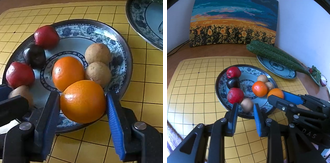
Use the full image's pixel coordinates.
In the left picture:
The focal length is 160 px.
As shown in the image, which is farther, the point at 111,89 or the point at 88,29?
the point at 88,29

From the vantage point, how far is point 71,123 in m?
0.14

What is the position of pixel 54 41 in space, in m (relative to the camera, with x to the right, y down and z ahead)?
(-0.032, -0.048, 0.186)

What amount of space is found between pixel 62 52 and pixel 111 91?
98 mm

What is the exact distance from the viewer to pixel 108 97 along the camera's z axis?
0.12 metres

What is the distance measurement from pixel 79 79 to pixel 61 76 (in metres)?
0.02

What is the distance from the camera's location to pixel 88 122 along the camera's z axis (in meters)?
0.12

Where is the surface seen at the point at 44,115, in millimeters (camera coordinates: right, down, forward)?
(-22, 21, 94)

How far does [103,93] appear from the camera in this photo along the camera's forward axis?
0.12m

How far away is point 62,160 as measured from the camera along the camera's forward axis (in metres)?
0.13

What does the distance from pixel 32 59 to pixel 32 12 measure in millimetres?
155

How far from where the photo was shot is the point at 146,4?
0.20 m

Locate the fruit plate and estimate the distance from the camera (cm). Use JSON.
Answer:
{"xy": [120, 45], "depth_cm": 16.7}

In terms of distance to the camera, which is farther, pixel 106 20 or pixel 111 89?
pixel 106 20

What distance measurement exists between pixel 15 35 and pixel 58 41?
104 mm

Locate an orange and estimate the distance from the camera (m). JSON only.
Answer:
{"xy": [83, 101], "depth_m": 0.113}

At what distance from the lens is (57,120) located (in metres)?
0.10

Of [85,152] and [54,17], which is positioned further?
[54,17]

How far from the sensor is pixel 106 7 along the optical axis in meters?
0.23
